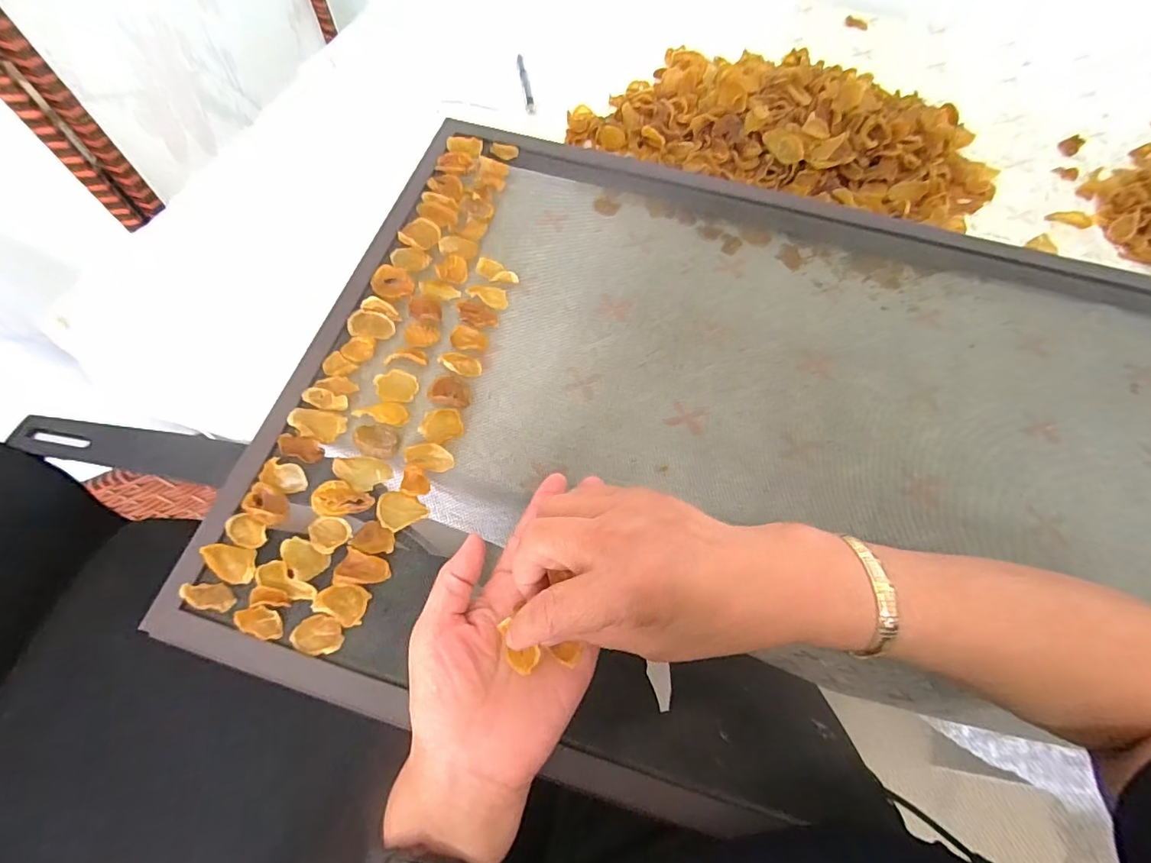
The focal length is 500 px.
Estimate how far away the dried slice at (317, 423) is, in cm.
36.3
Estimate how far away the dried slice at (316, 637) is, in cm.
31.0
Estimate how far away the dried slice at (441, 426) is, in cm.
37.6
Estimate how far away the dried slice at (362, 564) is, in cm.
32.5
